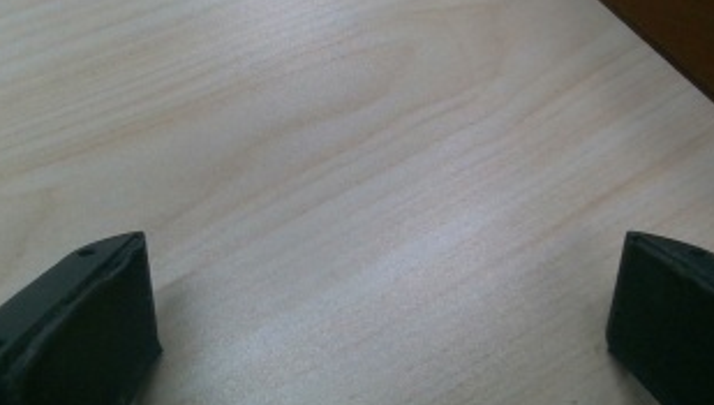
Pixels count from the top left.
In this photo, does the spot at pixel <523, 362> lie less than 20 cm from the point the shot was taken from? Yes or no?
Yes
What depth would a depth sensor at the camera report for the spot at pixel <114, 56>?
Roughly 13.4 cm
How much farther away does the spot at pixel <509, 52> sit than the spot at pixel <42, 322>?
Roughly 8.3 cm
